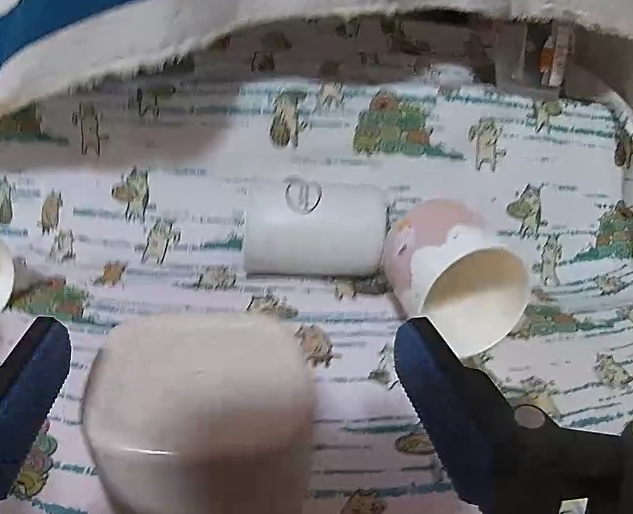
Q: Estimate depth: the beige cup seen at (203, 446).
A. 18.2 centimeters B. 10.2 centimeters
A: B. 10.2 centimeters
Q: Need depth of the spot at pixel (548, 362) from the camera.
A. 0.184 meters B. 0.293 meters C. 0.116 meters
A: B. 0.293 meters
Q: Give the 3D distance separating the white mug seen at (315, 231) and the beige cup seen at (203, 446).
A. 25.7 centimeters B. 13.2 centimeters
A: A. 25.7 centimeters
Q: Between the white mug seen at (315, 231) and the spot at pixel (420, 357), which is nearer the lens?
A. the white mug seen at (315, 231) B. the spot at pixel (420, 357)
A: B. the spot at pixel (420, 357)
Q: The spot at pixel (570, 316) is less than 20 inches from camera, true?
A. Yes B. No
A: A. Yes
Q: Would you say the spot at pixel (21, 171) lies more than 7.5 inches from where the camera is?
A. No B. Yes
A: B. Yes
